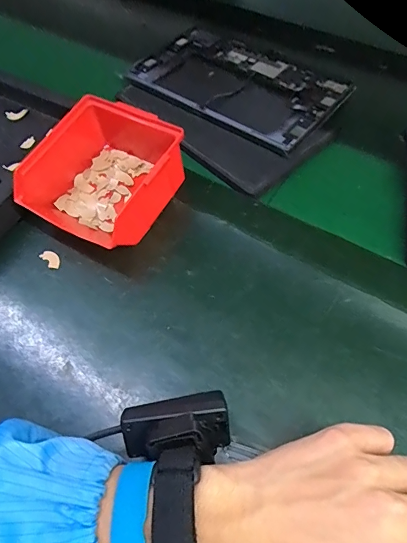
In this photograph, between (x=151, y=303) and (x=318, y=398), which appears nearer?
(x=318, y=398)

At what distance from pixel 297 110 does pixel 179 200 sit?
18.9cm

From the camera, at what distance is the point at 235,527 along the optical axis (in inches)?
8.37

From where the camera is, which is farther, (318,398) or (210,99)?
(210,99)

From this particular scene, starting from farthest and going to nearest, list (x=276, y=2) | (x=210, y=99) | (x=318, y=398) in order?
1. (x=276, y=2)
2. (x=210, y=99)
3. (x=318, y=398)

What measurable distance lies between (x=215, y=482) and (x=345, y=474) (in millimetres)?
71

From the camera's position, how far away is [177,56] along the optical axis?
54.1 cm

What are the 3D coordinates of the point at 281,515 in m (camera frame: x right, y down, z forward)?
(0.041, 0.128, 0.211)

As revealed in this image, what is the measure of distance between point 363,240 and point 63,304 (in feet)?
0.972

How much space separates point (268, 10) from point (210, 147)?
757mm

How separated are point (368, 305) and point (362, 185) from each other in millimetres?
143

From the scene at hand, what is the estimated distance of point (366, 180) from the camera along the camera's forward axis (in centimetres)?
43.2

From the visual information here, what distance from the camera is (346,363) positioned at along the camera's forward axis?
33.4 cm

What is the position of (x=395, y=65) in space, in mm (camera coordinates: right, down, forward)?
(262, -280, 548)

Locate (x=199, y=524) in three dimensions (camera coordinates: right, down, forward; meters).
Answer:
(-0.002, 0.134, 0.214)

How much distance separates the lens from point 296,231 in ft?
1.318

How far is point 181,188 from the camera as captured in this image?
0.428 metres

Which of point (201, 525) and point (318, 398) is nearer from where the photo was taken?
point (201, 525)

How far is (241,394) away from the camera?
326 millimetres

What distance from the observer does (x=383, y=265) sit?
383mm

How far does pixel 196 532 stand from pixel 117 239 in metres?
0.235

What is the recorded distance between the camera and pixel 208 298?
36.8 cm

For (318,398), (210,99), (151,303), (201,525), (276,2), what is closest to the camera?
(201,525)
